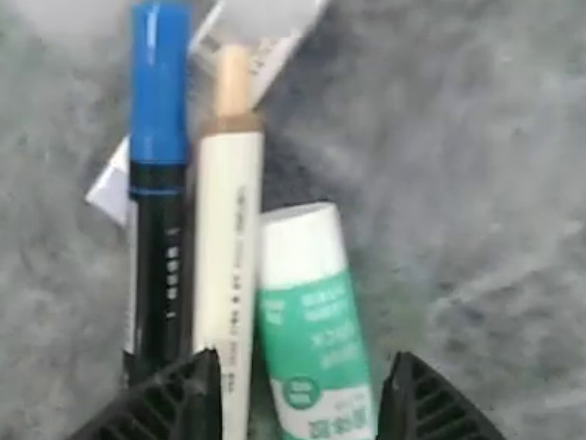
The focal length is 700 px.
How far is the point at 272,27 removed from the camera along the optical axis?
133 millimetres

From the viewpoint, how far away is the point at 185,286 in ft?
0.441

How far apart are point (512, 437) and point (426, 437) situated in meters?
0.054

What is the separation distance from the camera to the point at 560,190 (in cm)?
14.7

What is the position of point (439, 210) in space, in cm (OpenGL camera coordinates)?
(3.0, 0.2, -14.6)

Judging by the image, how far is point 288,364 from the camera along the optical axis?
134 mm

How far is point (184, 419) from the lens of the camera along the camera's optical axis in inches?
4.51

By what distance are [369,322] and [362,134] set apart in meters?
0.039

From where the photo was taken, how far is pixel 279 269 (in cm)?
13.1

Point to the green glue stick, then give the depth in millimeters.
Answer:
[316, 302], 131 millimeters

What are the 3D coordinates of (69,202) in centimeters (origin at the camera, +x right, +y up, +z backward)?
(-4.6, 0.3, -14.3)

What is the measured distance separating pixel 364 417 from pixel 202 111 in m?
0.068

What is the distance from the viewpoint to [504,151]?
5.75 inches

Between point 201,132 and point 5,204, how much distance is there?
4.5 centimetres

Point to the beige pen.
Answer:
[226, 223]

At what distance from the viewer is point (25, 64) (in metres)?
0.141
